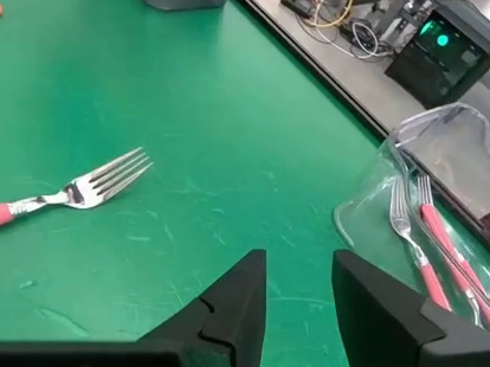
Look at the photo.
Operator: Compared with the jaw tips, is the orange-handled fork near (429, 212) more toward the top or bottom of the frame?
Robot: top
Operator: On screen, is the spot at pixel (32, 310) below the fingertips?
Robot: yes
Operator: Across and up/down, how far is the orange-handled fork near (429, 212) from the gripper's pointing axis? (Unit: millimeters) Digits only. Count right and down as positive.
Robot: (165, 102)
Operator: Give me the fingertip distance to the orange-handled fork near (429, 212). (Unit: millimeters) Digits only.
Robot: 347
